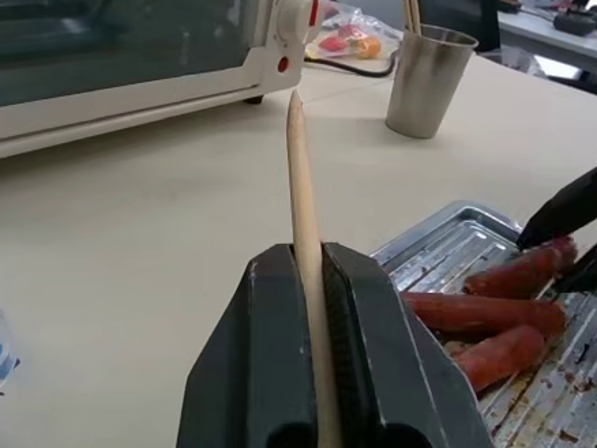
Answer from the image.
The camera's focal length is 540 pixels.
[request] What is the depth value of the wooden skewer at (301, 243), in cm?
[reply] 9.9 cm
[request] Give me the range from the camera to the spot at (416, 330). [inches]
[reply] 2.9 in
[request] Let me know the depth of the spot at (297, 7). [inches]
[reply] 16.8 in
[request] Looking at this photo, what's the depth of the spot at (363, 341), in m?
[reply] 0.068 m
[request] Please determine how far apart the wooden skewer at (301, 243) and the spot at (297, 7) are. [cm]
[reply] 37.2 cm
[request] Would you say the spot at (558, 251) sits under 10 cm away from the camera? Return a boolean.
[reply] False
